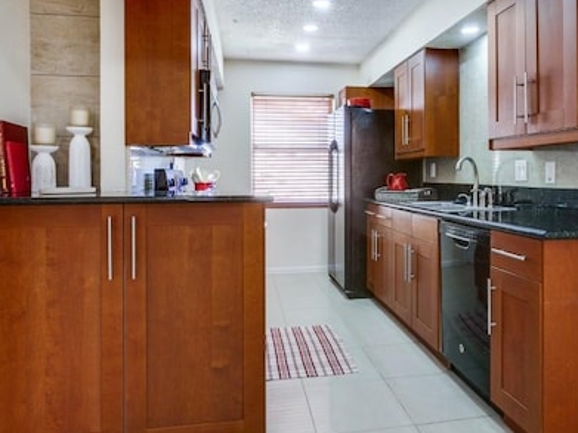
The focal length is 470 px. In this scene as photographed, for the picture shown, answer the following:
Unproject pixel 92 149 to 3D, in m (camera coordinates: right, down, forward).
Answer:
(-1.02, -0.36, 2.55)

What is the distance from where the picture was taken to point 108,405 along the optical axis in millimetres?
2050

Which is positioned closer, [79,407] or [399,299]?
[79,407]

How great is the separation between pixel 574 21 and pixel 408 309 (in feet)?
6.94

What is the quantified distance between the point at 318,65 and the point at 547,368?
14.8 ft

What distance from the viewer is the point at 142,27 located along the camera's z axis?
240 cm

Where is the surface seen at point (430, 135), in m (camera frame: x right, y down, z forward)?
(1.16, -0.66, 3.74)

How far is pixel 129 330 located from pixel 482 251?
1.63 metres

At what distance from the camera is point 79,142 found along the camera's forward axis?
2.40 meters

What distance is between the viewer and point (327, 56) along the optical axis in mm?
5279

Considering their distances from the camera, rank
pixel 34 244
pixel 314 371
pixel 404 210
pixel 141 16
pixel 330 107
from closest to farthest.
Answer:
pixel 34 244
pixel 141 16
pixel 314 371
pixel 404 210
pixel 330 107

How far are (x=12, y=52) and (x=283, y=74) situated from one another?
3.57m

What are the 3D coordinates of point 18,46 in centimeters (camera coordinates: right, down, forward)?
(-130, -83, 235)

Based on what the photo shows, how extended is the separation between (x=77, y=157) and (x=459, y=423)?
7.28ft

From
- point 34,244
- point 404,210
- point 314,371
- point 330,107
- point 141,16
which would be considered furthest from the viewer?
point 330,107

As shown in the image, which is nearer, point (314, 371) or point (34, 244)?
point (34, 244)

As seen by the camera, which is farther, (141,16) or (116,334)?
(141,16)

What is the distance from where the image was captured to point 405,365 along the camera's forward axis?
2.93m

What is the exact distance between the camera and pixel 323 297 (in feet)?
15.2

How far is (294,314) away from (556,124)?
2.65 m

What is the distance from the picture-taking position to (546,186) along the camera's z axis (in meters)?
2.73

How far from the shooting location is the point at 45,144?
2384 mm

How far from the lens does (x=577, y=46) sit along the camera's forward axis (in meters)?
1.96
